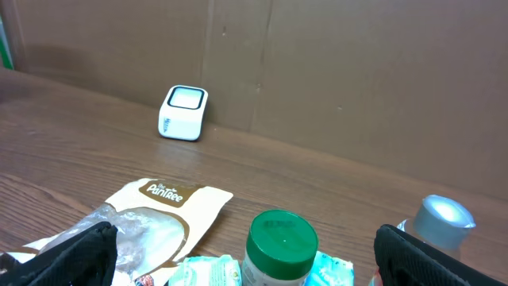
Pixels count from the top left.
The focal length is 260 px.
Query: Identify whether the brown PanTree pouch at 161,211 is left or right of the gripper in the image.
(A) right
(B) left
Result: B
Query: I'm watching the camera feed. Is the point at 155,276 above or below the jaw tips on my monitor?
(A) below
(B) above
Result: A
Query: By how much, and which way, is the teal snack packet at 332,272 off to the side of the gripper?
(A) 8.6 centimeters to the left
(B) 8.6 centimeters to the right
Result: B
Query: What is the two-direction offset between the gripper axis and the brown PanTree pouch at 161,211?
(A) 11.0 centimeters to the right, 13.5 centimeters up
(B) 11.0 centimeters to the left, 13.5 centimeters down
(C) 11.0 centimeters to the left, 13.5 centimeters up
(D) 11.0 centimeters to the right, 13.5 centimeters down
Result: B
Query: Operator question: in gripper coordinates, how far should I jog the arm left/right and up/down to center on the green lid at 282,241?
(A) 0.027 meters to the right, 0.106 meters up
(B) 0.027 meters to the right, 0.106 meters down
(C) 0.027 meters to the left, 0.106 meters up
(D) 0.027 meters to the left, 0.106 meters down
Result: B
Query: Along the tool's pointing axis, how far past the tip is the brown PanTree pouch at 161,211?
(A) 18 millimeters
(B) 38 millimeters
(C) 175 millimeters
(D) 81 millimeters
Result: C
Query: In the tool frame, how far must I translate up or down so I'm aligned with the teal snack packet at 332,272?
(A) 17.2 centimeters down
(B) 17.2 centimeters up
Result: A
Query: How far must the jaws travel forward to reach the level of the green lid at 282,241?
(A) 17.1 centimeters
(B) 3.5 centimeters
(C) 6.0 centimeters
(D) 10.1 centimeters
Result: D
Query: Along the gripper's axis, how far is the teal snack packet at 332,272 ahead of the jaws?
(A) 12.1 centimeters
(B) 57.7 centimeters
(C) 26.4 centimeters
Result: A
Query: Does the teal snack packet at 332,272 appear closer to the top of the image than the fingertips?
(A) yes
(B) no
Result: B
